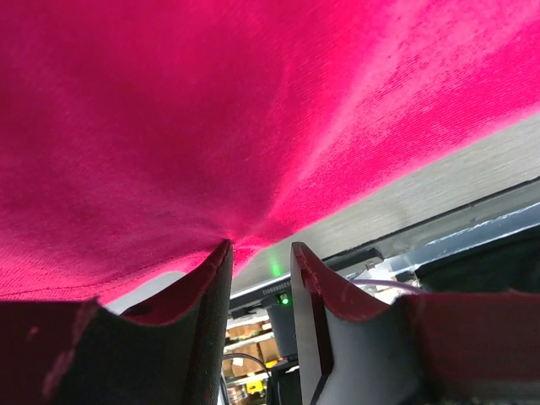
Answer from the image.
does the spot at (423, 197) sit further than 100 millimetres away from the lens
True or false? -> true
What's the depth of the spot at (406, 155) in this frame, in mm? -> approximately 110 millimetres
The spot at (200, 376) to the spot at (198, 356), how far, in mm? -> approximately 6 millimetres
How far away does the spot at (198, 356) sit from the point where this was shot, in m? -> approximately 0.069 metres
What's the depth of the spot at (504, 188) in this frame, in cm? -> approximately 23.3 centimetres
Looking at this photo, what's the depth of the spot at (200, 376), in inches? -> approximately 2.8 inches
